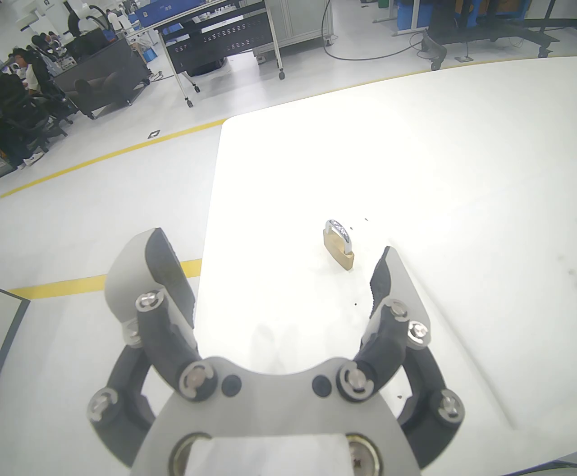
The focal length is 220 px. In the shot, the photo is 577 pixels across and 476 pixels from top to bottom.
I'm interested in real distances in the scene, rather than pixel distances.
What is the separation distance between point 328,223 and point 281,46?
2.692 m

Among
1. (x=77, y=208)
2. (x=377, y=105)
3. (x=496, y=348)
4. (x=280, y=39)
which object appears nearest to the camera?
(x=496, y=348)

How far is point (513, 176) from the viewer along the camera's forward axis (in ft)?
0.845

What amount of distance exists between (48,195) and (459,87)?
2.967m

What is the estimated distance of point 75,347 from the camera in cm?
97.5

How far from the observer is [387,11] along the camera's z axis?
2460 millimetres

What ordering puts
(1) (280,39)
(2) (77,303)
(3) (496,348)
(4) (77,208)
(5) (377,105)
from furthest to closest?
(1) (280,39) > (4) (77,208) > (2) (77,303) > (5) (377,105) > (3) (496,348)

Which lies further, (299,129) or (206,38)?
(206,38)

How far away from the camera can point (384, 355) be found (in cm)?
6.8

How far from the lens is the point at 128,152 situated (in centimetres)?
192.6

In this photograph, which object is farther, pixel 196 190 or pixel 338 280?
pixel 196 190

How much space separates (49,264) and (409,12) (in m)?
3.626

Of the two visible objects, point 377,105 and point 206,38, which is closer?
point 377,105

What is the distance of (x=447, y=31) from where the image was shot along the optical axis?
1.479 m

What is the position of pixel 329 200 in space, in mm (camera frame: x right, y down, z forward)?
(67, -50, 292)

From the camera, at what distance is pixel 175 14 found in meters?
1.529

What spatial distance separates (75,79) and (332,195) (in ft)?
12.368

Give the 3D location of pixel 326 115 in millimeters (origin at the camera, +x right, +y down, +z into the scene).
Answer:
(88, -234, 405)

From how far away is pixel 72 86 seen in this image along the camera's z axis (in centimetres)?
240.3

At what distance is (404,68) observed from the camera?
5.376ft

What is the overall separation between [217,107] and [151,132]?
70.0 cm

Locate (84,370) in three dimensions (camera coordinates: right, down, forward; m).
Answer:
(-0.884, 0.599, 0.899)

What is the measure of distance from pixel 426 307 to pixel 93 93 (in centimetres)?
387.8
